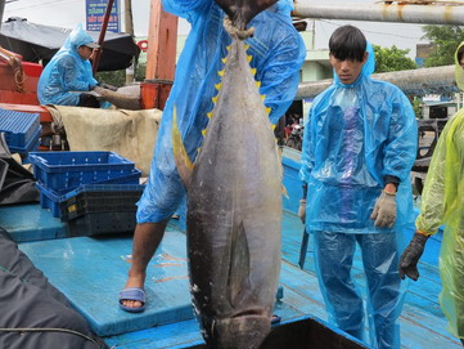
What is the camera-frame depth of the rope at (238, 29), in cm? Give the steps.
Edges: (223, 25), (254, 31)
True size across the line of sight ≈ 12.2 cm
Apparent size = √((254 − 223)² + (31 − 25)²) = 32 px
Focal length ≈ 520 px
Depth = focal length × true size / apparent size = 520 × 12.2 / 32 = 198.2 cm
